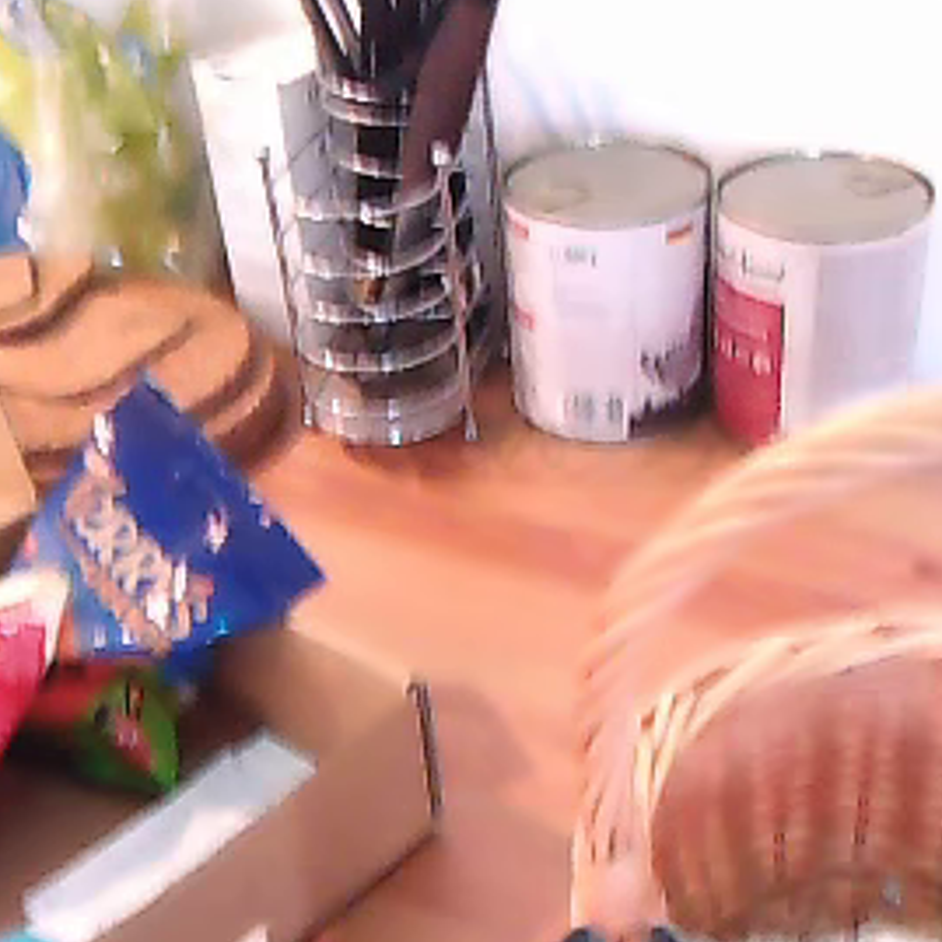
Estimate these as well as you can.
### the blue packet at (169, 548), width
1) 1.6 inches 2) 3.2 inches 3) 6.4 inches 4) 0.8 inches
2

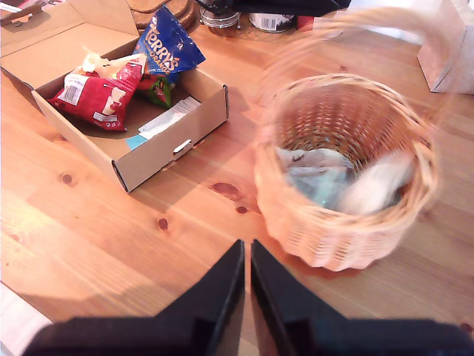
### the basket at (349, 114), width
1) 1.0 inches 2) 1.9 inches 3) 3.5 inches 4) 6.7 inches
4

